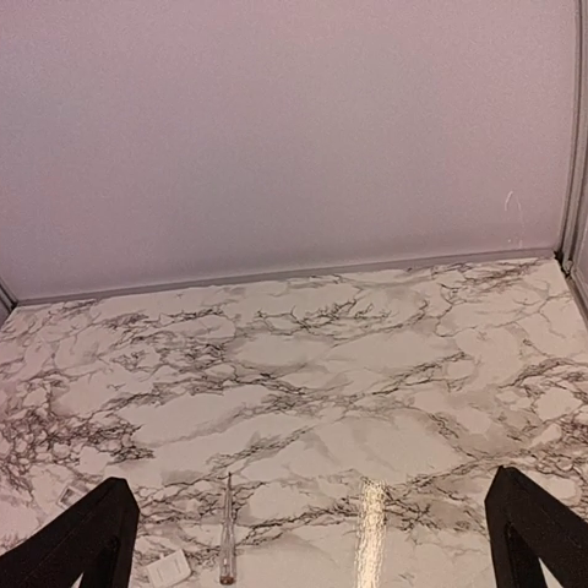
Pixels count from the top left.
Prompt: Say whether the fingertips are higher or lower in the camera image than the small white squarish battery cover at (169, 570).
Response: Higher.

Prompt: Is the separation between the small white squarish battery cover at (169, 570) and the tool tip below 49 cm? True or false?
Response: True.

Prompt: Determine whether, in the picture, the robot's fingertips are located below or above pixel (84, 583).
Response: Above.

